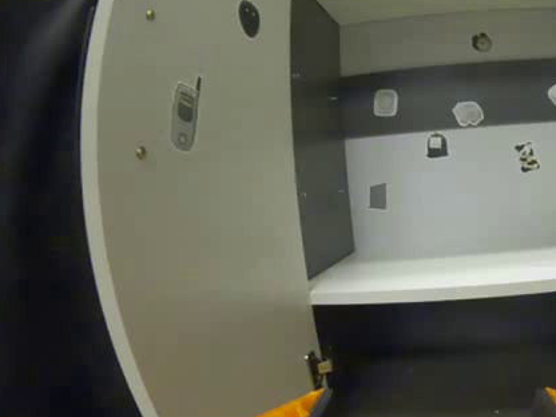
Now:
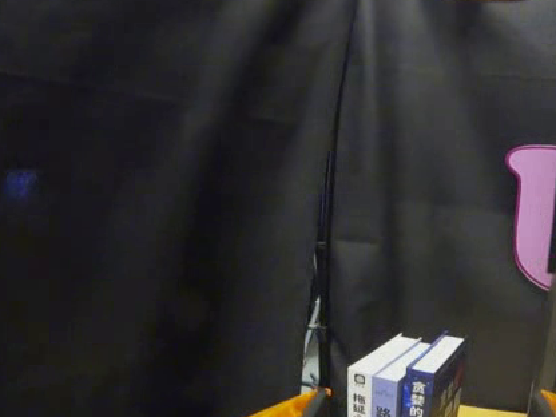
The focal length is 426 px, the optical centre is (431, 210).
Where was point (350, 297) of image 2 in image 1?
hidden
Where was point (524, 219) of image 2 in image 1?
hidden
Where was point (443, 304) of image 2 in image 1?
hidden
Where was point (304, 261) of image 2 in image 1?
hidden
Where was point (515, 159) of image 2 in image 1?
hidden
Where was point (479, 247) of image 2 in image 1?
hidden
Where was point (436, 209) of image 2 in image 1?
hidden
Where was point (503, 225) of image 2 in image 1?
hidden
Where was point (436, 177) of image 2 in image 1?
hidden
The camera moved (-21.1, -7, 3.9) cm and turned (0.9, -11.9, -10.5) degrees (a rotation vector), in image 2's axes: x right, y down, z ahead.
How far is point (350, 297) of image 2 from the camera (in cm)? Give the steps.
In image 1: hidden, so can't triangulate
Estimated depth: about 74.4 cm
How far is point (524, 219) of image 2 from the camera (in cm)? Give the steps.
In image 1: hidden, so can't triangulate
Estimated depth: about 72.6 cm
